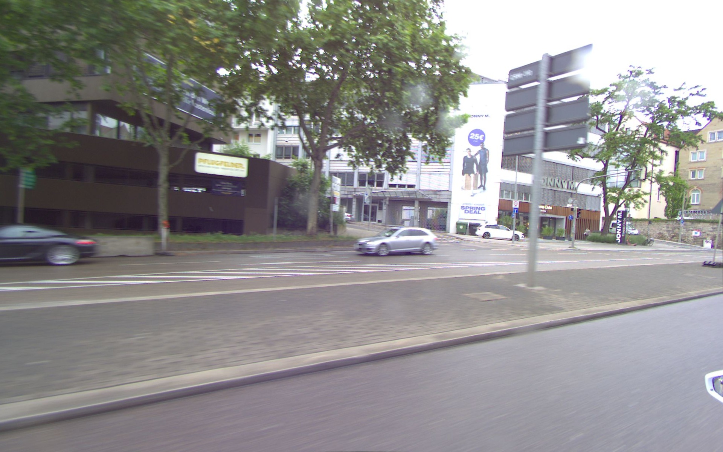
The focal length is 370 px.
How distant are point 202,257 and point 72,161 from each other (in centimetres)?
1522

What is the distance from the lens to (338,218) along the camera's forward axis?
98.8 feet

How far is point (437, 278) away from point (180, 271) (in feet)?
23.0

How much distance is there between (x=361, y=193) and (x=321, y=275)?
36704 millimetres

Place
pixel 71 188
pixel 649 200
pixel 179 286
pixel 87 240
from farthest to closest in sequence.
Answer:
pixel 649 200 > pixel 71 188 > pixel 87 240 > pixel 179 286

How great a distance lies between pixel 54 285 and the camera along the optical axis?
7.69m

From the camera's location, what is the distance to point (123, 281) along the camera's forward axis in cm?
839

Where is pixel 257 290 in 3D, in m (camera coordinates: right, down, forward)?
(-1.90, 1.05, 6.56)

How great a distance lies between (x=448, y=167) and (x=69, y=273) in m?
39.4

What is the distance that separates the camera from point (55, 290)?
708 centimetres

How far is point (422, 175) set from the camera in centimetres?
4464

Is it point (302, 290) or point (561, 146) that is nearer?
point (302, 290)

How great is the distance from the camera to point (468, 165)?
43207 mm

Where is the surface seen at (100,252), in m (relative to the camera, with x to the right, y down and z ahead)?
(-8.80, 0.75, 12.37)

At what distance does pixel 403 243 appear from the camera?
1932cm

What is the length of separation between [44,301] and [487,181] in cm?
4199

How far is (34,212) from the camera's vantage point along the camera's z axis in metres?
37.3

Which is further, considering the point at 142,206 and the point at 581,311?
the point at 142,206

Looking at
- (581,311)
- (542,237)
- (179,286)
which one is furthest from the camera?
(542,237)

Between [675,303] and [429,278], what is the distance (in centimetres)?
505

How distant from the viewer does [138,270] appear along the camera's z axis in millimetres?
10592

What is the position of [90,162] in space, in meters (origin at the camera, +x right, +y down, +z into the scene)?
(-16.27, -3.76, 22.02)

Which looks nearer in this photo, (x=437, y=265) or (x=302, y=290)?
(x=302, y=290)
